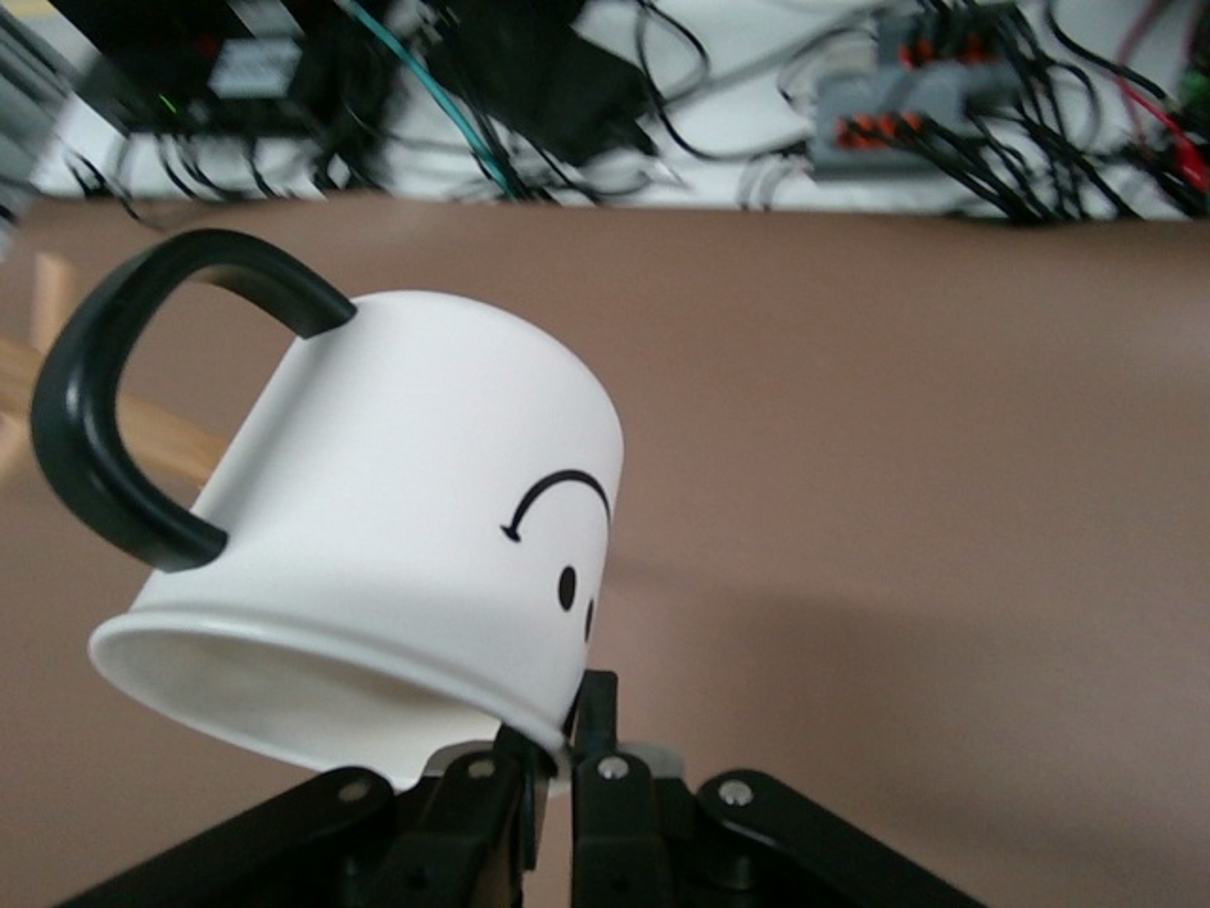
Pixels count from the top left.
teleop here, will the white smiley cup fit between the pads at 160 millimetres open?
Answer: Yep
